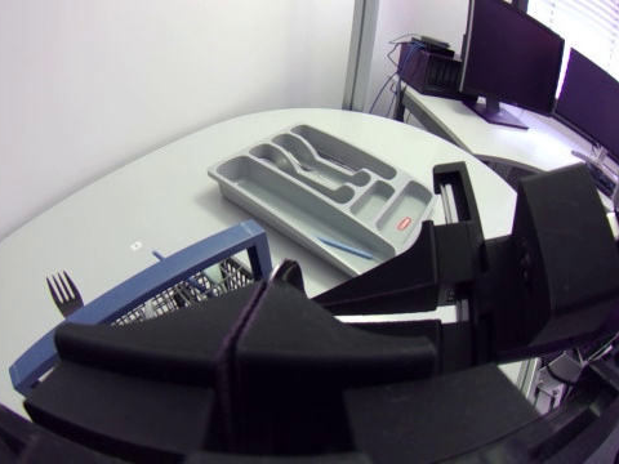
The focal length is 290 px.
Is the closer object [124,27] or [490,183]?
[124,27]

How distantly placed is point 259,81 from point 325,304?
0.859m

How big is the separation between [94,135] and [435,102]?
1.230 m

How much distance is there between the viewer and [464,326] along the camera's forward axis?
0.106 meters

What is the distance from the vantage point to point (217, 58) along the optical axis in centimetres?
64.8

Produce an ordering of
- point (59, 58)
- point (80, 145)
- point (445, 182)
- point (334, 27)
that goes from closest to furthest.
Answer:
point (445, 182)
point (59, 58)
point (80, 145)
point (334, 27)

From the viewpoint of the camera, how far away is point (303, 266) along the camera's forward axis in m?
0.439

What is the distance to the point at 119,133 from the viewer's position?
542 millimetres

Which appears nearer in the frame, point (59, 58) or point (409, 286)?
point (409, 286)

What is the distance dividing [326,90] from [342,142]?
0.643m

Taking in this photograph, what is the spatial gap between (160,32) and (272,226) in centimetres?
51.4

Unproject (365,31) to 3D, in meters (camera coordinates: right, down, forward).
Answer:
(0.185, -0.589, 0.712)

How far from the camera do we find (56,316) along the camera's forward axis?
30.5 centimetres

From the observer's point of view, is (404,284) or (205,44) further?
(205,44)

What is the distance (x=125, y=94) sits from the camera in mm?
505

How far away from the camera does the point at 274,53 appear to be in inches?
31.16

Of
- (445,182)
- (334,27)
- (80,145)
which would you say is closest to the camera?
(445,182)

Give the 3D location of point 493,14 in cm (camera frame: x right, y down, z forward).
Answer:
(73.7, -79.0, 71.0)

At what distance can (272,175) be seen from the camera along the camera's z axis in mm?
518

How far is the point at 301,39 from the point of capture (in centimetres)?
84.6

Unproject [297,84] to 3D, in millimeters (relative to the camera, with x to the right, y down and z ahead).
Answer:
(-35, -531, 959)

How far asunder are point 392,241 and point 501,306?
39.6 cm

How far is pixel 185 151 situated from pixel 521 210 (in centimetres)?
68.9
